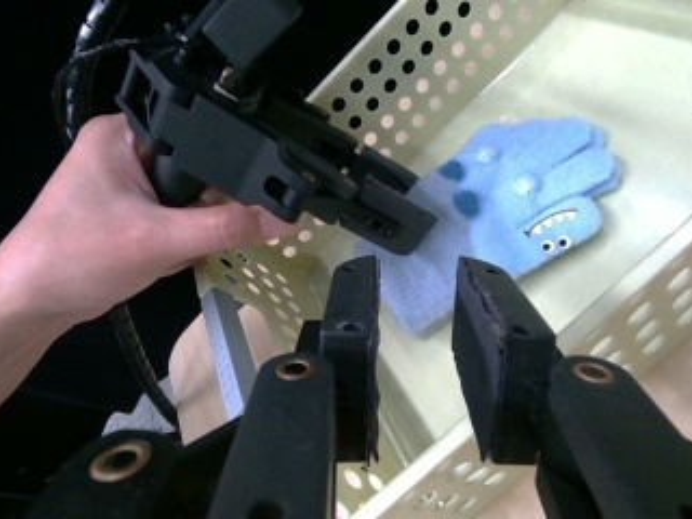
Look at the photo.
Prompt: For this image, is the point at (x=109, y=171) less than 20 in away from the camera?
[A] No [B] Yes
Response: [B]

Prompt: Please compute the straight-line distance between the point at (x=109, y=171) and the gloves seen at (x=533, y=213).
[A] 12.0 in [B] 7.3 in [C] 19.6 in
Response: [B]

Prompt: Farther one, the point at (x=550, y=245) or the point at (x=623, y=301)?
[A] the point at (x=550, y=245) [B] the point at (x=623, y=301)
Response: [A]

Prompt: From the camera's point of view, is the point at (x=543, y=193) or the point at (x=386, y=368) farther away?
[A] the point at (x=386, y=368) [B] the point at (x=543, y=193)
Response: [A]

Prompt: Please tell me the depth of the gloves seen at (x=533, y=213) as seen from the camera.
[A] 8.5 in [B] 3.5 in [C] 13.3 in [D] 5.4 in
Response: [A]

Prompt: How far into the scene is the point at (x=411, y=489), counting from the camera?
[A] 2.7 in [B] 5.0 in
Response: [B]

